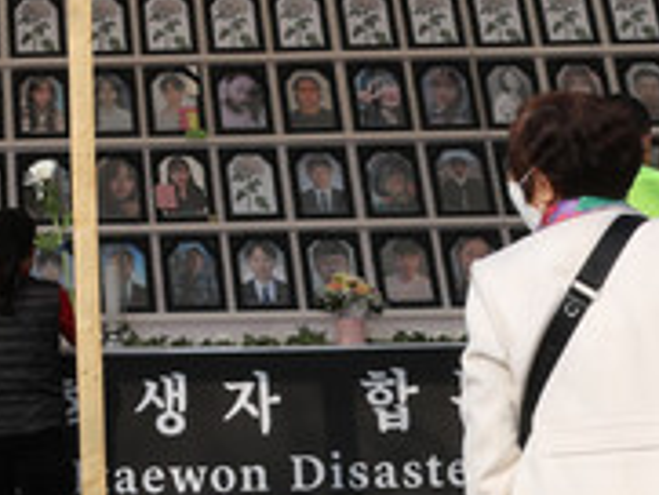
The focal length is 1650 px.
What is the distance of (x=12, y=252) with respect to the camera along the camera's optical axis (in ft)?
18.7

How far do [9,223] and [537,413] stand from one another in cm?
318

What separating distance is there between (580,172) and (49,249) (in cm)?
455

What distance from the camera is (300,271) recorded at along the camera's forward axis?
786cm

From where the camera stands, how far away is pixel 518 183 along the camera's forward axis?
3.28m

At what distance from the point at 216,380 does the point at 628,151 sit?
3.52 meters

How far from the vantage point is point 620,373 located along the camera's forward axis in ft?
9.41

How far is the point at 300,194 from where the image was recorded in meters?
8.00

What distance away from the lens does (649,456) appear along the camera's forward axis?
2849 millimetres

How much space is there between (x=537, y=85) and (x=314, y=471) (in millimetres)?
2719

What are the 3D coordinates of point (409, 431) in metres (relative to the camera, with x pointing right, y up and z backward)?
(0.27, -0.69, -6.53)

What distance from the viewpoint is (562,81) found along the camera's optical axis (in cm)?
833

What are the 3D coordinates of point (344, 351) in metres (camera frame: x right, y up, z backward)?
(0.04, -0.39, -6.47)

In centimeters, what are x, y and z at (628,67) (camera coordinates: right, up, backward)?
(140, 89, -852)

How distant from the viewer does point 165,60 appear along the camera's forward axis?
26.2ft

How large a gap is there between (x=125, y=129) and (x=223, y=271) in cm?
83

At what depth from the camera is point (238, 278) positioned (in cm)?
777
